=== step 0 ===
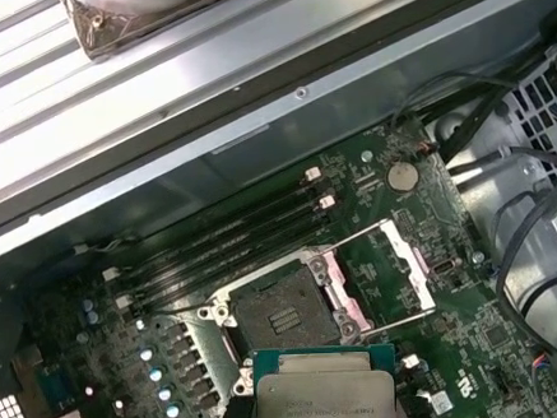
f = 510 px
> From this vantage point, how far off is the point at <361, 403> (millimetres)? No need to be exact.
152 mm
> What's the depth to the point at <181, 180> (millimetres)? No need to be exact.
264 mm
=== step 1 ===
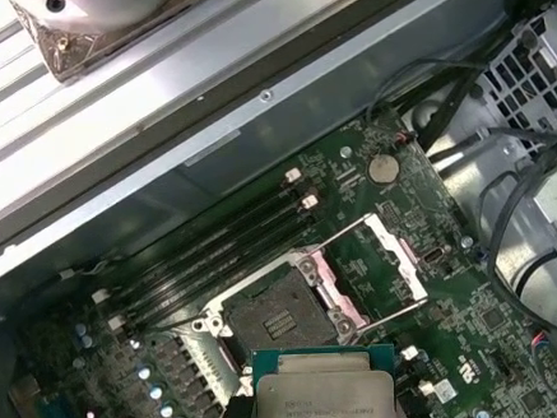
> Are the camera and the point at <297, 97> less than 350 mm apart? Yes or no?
yes
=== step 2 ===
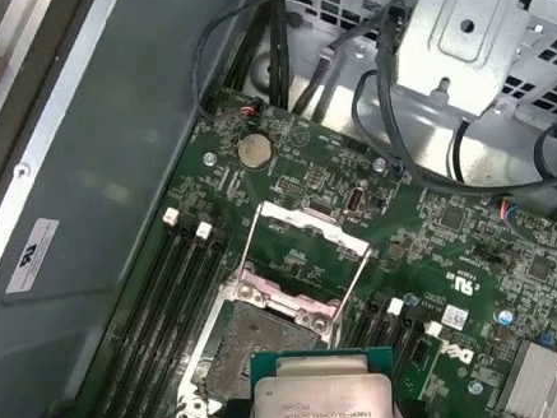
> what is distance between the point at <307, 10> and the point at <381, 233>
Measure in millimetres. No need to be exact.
142 mm
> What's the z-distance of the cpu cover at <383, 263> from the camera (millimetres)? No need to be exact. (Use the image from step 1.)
334 mm
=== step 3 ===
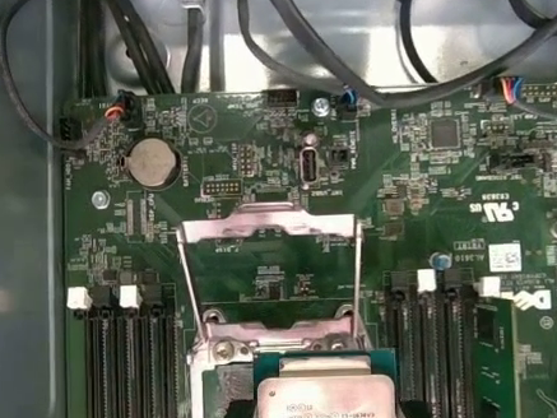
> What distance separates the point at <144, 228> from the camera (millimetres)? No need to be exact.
214 mm
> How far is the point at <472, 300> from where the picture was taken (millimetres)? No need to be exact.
197 mm
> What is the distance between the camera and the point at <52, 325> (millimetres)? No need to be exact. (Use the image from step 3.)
206 mm
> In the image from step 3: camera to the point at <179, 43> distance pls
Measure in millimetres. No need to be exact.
238 mm
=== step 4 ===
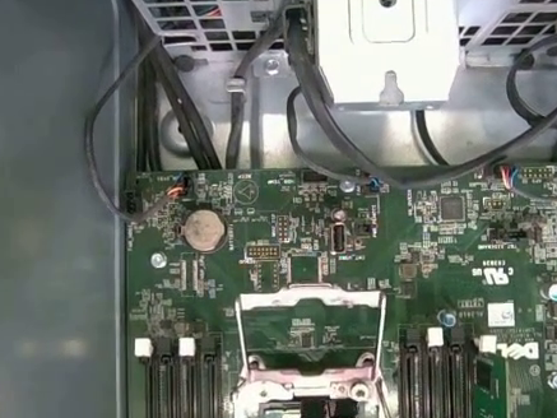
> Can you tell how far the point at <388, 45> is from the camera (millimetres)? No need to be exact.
172 mm
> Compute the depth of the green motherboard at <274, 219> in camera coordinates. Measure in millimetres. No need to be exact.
251 mm
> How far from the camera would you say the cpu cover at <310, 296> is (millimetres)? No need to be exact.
247 mm
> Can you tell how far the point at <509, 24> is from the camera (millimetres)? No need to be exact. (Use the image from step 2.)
220 mm
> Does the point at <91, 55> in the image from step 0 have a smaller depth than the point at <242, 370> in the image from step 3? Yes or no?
no
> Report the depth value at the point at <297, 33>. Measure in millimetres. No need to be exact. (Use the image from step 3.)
164 mm
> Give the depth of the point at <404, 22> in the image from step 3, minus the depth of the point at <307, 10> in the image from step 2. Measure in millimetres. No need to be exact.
-90 mm
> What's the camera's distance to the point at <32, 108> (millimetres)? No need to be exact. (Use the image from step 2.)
158 mm
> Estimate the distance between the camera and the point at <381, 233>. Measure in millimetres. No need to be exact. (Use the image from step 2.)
295 mm
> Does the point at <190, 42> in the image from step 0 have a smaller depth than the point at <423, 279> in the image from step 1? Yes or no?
no
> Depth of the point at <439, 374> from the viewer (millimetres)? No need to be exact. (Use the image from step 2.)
285 mm
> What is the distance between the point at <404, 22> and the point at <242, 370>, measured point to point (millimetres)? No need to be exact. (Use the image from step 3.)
162 mm
